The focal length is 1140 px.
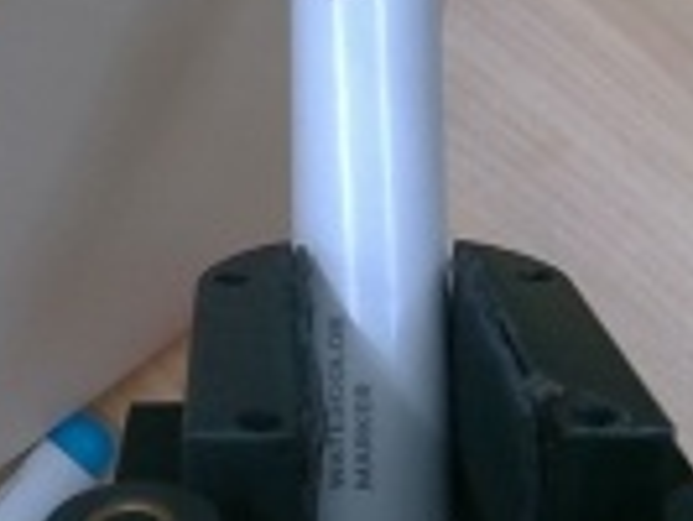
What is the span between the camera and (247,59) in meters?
0.174

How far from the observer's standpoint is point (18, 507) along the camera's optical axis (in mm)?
231

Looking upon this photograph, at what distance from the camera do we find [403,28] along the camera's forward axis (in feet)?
0.330

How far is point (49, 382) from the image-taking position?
0.720 feet

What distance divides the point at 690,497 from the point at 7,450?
0.184 meters

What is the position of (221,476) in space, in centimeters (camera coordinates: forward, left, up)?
(7.4, 0.8, -1.4)

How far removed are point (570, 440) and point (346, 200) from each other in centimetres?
3.5

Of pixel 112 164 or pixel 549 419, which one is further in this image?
pixel 112 164

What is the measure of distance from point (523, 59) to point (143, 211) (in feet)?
0.423

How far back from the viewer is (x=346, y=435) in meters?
0.095

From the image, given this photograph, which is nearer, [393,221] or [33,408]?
[393,221]

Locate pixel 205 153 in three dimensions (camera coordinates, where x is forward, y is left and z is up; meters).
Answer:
(0.189, 0.024, 0.018)

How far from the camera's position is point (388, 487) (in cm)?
9.4

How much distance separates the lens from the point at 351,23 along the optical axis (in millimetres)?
100

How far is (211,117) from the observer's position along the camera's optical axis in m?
0.181

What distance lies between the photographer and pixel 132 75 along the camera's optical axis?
155 mm

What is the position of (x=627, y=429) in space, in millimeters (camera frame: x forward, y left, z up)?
(75, -18, -11)

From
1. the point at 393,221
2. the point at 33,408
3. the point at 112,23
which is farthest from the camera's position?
the point at 33,408

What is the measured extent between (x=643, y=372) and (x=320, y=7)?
171mm

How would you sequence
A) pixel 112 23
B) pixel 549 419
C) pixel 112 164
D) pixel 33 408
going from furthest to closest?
1. pixel 33 408
2. pixel 112 164
3. pixel 112 23
4. pixel 549 419

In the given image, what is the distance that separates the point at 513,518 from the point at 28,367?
146 mm

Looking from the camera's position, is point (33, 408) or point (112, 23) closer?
point (112, 23)
